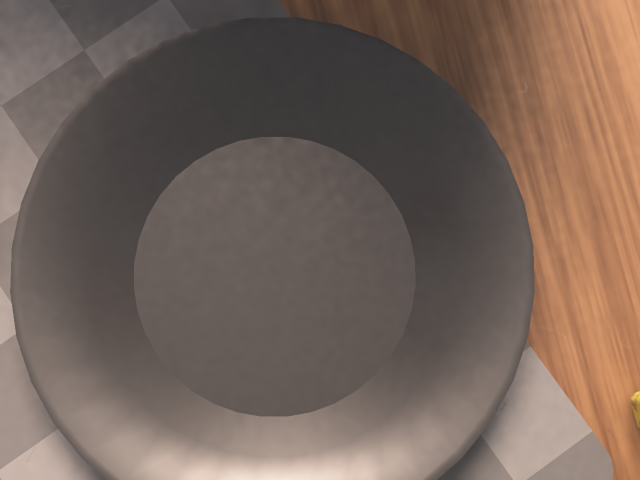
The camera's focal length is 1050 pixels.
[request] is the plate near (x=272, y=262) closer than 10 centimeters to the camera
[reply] No.
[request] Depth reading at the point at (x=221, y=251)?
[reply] 34.4 centimeters.
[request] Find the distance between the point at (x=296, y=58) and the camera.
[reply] 34.1 centimeters.
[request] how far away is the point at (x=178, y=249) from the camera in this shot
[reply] 34.4 centimeters.
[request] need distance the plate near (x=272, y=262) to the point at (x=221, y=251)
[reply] 1.7 centimeters.
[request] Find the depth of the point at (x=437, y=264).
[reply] 34.1 centimeters.
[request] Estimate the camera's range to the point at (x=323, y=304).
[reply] 34.2 centimeters.
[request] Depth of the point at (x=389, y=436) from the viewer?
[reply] 32.8 centimeters.
